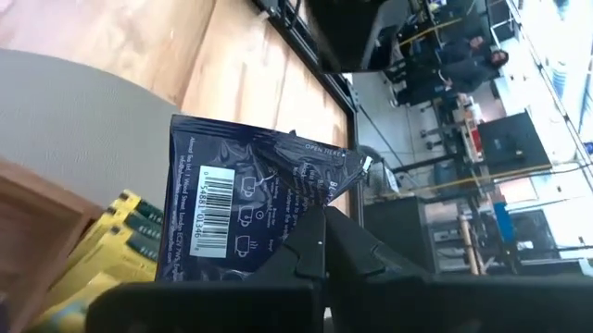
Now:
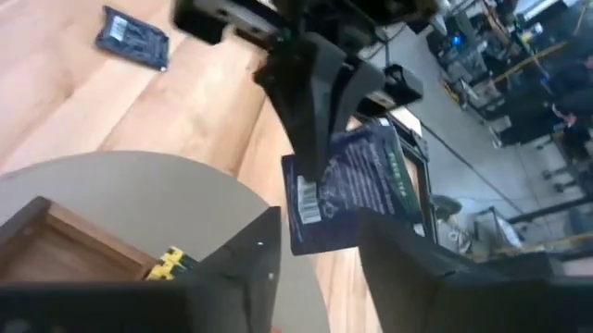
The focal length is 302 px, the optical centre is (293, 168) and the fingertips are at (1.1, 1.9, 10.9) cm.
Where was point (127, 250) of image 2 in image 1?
[60, 195]
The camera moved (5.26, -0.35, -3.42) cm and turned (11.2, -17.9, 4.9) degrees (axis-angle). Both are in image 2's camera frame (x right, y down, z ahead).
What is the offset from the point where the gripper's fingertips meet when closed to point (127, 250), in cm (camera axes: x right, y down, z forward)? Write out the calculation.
Match in image 1: (60, 195)
Lens distortion: small
Without the rotation = (60, 195) rotated by (-11.2, 17.9, -4.9) degrees = (184, 261)
Disparity in x = 184 - 127 = 57 px
Pixels from centre = 184 - 293 = -109 px
Depth = (focal length * move right - pixels from centre * move ahead) / disparity = (302 * 5.26 - (-109) * (-3.42)) / 57 = (1588.52 - 372.78) / 57 = 1215.74 / 57 = 21.3 cm
Right of the camera ~ -11.8 cm
Down from the camera ~ 5.9 cm
Offset = (right, down, depth) - fingertips = (-11.8, 5.9, 21.3) - (1.1, 1.9, 10.9) = (-12.9, 4.0, 10.4) cm
Between the fingers? no
